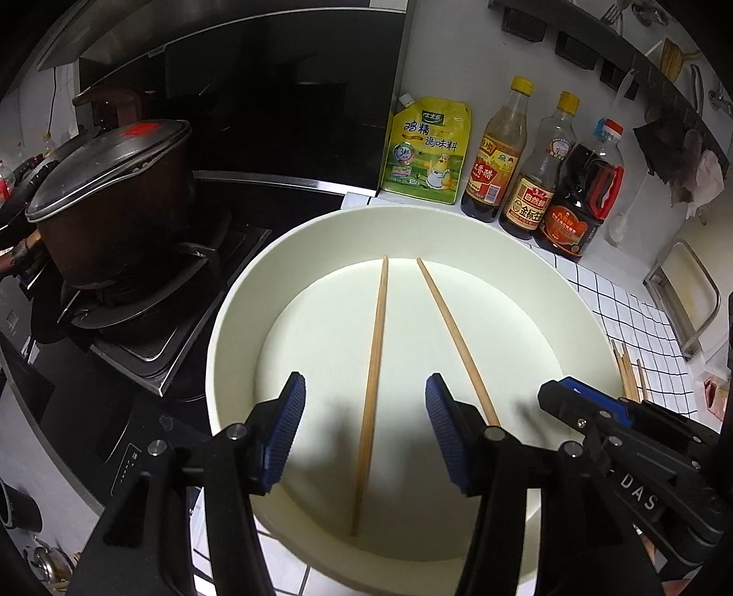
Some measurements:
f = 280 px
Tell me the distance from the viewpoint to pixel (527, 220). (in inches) 14.6in
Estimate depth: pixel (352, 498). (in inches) 5.4in
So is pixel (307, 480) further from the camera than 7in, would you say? no
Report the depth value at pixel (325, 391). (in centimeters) 18.0cm
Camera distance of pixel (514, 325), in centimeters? 24.1cm
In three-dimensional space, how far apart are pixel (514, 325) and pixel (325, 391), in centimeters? 18.3cm
